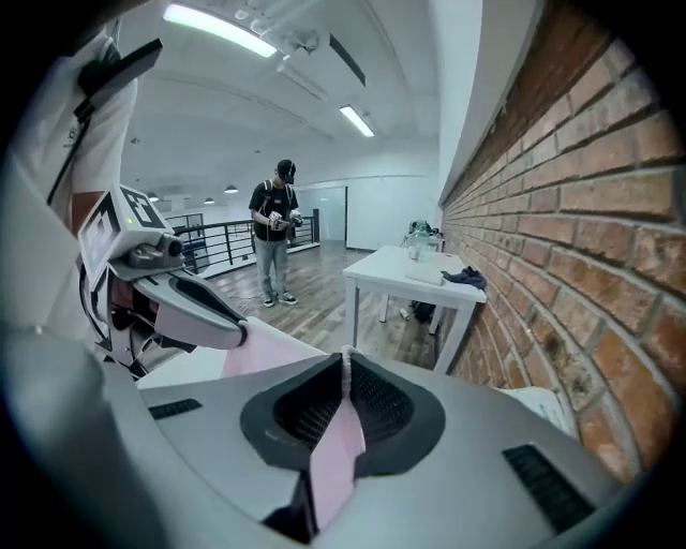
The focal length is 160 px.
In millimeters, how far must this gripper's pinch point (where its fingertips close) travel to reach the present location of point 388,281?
566

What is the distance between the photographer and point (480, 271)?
1.945 ft

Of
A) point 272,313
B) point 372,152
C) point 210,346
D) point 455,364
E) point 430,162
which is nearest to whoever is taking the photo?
point 210,346

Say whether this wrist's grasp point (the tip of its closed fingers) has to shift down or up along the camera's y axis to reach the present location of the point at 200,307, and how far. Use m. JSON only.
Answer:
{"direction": "up", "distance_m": 0.028}

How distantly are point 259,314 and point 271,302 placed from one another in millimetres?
225

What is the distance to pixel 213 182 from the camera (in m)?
3.506

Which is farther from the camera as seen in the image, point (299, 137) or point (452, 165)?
point (299, 137)

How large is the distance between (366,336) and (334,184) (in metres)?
4.345

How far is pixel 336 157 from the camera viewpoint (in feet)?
13.008

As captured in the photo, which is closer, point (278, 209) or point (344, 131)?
point (278, 209)

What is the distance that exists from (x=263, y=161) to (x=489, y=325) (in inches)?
224.90

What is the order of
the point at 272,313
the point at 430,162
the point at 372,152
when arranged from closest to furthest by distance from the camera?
1. the point at 272,313
2. the point at 430,162
3. the point at 372,152

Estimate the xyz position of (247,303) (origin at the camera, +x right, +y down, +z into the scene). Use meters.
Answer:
(-1.318, 0.354, 1.924)

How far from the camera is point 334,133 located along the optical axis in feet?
11.468

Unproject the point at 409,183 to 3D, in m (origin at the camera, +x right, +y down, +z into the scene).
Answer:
(1.517, -2.258, 3.473)

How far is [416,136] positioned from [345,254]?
137.66 inches

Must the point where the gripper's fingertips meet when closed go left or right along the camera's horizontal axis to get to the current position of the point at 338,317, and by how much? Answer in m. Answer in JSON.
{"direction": "left", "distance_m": 0.091}

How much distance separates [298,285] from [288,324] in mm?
968

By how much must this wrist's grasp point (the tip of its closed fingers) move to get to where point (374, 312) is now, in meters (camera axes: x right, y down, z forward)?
(0.312, 0.344, 1.669)

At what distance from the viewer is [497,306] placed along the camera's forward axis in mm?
390

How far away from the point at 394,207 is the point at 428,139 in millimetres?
1867

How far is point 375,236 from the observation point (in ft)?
14.076

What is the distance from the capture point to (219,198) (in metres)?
3.874

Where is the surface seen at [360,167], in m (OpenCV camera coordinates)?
(0.356, -2.908, 3.833)

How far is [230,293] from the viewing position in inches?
86.48

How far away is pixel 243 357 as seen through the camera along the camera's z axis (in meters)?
0.136

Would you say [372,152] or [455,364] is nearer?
[455,364]
